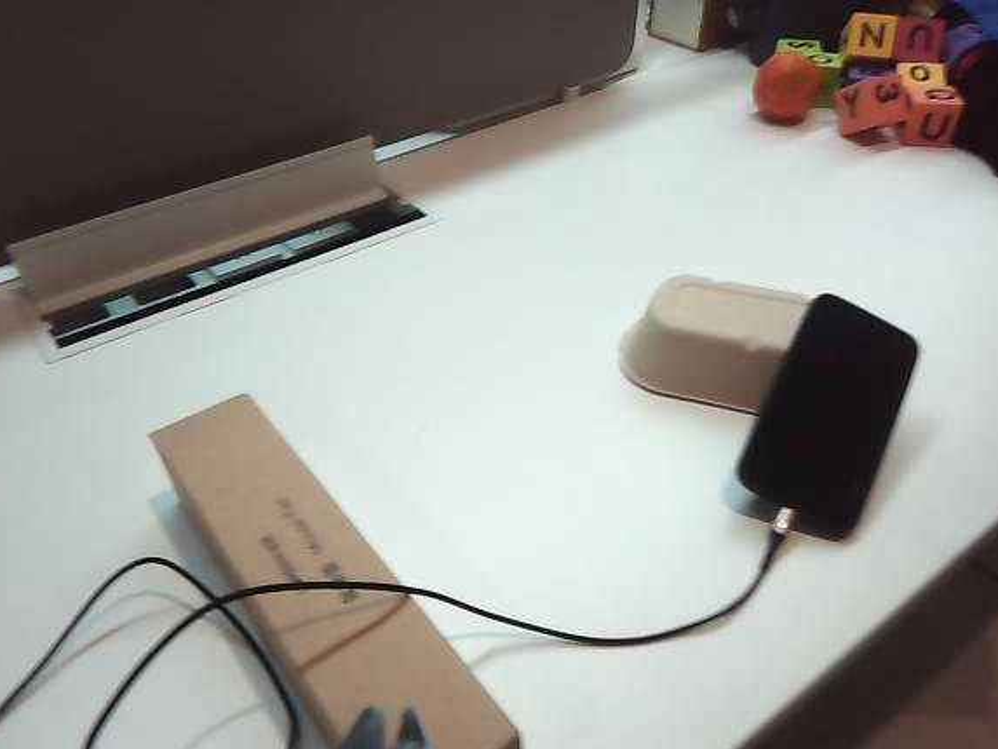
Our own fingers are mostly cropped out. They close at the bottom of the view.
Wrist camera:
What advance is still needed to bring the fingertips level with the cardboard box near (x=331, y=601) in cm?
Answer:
Around 23.7 cm to go.
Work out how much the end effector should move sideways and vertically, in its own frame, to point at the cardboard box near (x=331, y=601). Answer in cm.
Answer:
Move 6.1 cm left and 19.2 cm down.
